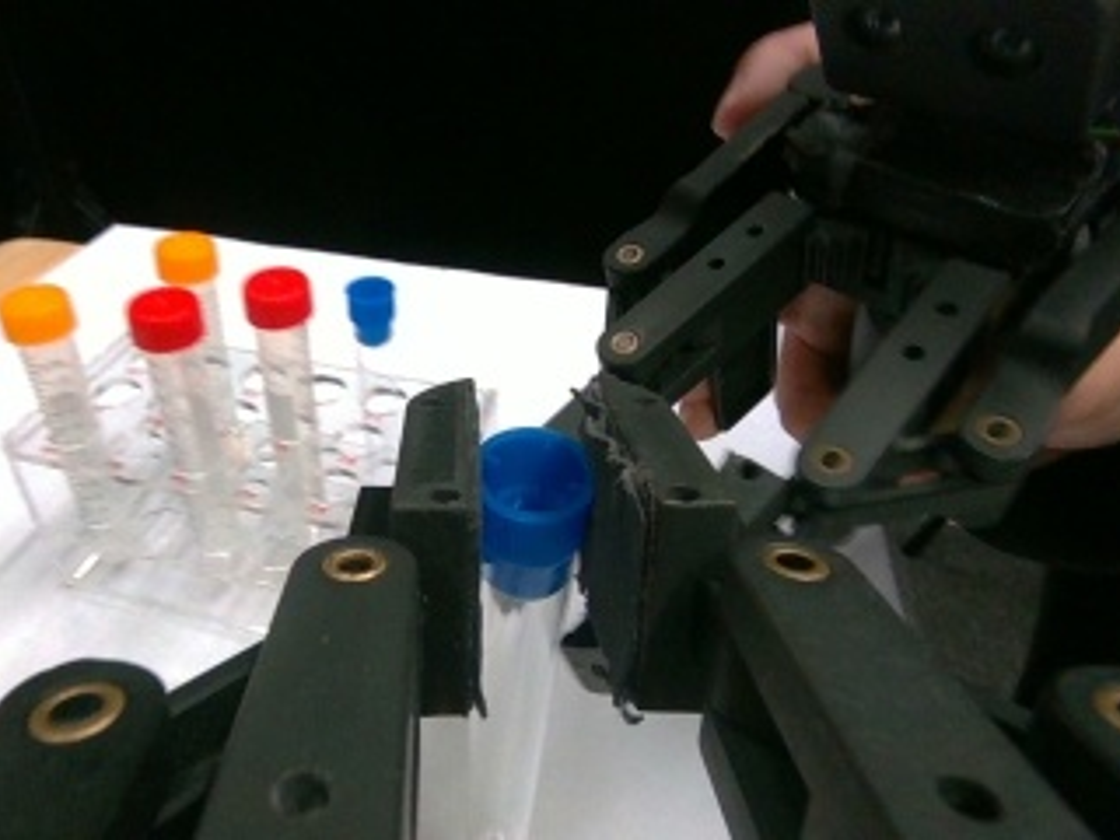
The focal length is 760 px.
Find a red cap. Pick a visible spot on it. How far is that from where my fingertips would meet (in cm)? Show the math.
Where the fingertips would meet: at (523, 471), depth ~ 11.4 cm
Red cap: at (274, 288), depth ~ 22.7 cm
Ahead = object depth - fingertip depth = 22.7 - 11.4 = 11.3 cm
Right of the fingertips ~ -6.4 cm
Down from the fingertips ~ -4.7 cm
Distance = sqrt(ahead**2 + right**2 + down**2) = sqrt(11.3**2 + (-6.4)**2 + (-4.7)**2) = 13.8 cm
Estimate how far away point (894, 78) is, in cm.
13.2
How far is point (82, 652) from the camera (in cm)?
27.2
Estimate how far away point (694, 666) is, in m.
0.080
